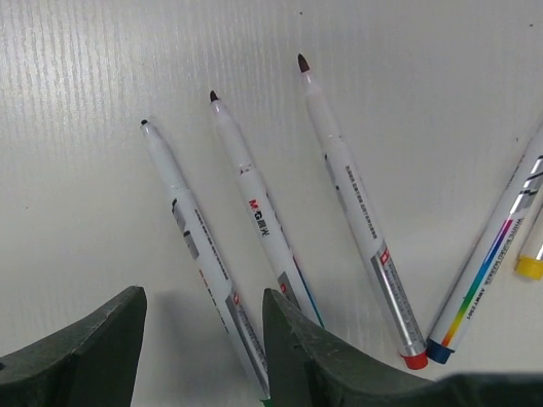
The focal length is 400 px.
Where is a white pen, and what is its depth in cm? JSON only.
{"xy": [367, 233], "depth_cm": 15.8}
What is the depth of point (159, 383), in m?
0.173
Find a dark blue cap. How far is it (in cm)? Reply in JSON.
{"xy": [438, 354], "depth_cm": 16.6}
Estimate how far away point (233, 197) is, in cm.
16.1
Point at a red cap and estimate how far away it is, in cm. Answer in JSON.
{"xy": [415, 362], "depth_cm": 16.6}
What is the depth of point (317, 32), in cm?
15.2
